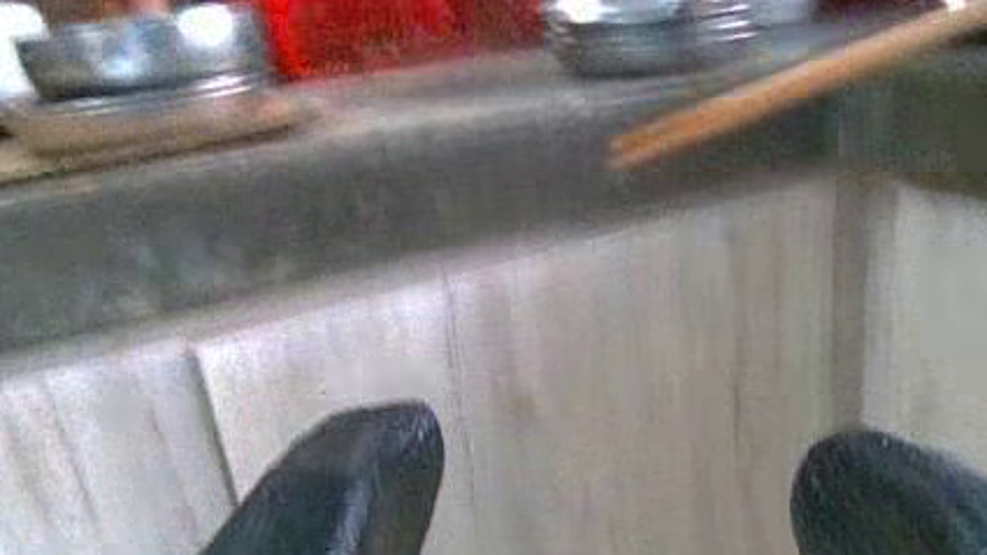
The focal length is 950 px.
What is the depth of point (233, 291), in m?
0.539
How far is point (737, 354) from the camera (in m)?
0.737
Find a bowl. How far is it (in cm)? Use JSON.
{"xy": [112, 56], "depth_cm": 52.5}
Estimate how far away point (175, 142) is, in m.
0.532
